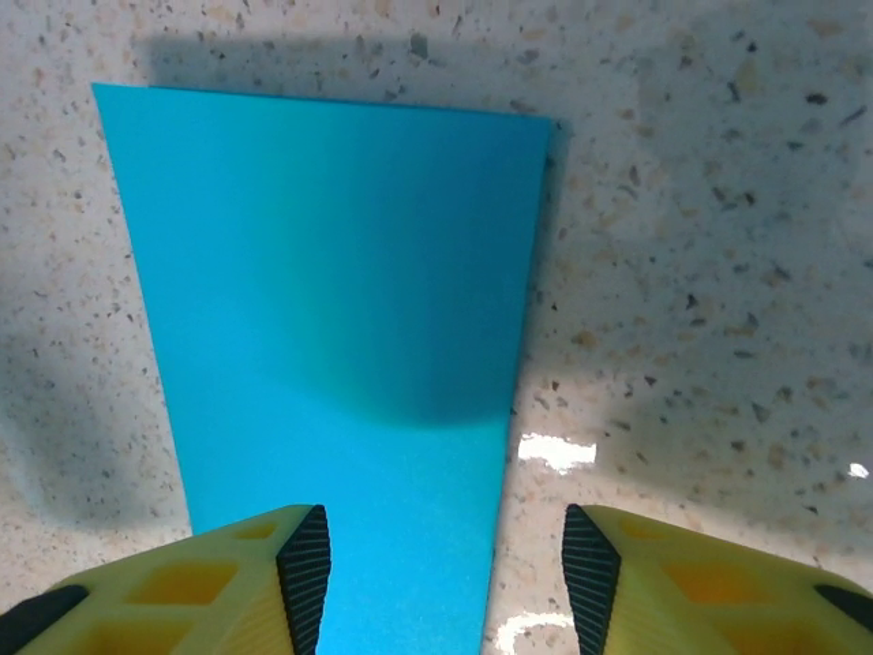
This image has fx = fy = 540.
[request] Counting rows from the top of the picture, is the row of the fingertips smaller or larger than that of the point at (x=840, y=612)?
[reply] smaller
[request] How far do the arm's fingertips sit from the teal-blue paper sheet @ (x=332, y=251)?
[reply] 5.9 centimetres
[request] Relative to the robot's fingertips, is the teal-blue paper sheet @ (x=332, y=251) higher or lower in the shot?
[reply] higher
